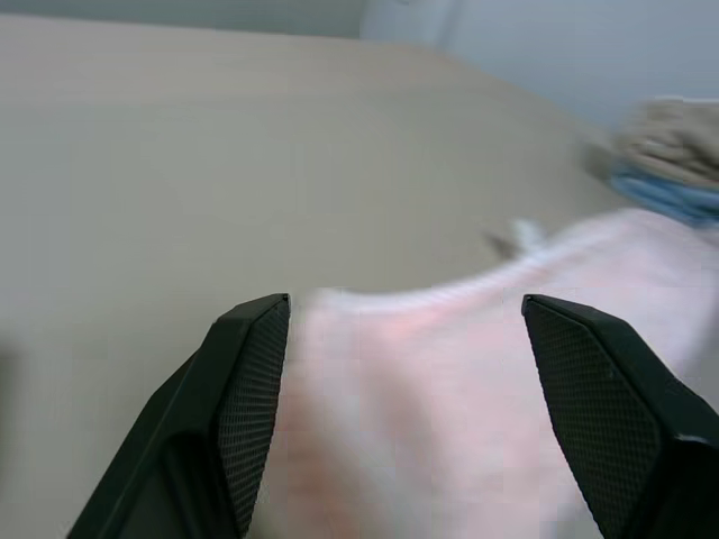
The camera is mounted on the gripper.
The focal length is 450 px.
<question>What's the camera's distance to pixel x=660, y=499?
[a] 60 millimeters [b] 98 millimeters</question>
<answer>a</answer>
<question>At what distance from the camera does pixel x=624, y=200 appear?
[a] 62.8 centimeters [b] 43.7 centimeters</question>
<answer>b</answer>
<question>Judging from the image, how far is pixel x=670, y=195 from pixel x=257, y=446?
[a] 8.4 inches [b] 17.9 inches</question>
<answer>b</answer>
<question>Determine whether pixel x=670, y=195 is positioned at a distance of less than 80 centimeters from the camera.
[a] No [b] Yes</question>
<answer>b</answer>
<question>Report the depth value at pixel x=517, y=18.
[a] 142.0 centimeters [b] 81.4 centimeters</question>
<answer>b</answer>
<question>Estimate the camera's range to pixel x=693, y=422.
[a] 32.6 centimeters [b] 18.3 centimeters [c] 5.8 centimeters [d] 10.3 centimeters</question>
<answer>c</answer>
